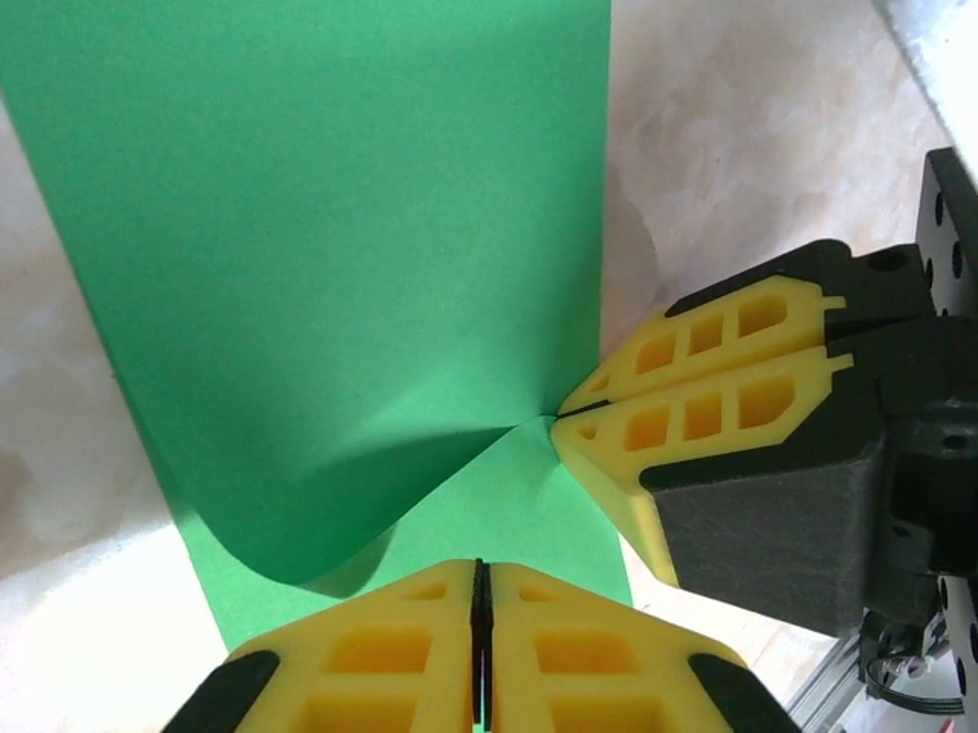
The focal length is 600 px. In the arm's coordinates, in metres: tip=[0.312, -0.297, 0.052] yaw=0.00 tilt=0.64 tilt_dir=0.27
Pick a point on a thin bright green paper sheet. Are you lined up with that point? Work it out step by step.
Thin bright green paper sheet: at (327, 206)
Where the gripper would land if lowered vertically: (378, 496)
Error right in the picture ≈ -0.008 m
Error up in the picture ≈ 0.057 m
Picture right, in the arm's axes = (cos(yaw), sin(yaw)) = (cos(0.00), sin(0.00)) = (1.000, 0.000)
Picture up, in the arm's axes = (-sin(yaw), cos(yaw)) = (0.000, 1.000)
Move = error right * picture right + error up * picture up = -0.008 * (1.000, 0.000) + 0.057 * (0.000, 1.000) = (-0.008, 0.057) m
New position = tip + move = (0.312, -0.297) + (-0.008, 0.057) = (0.304, -0.240) m
Length of the move = sqrt((-0.008)^2 + 0.057^2) = 0.058 m
Lined up (within 0.02 m)? 0.058 >= 0.02, so no
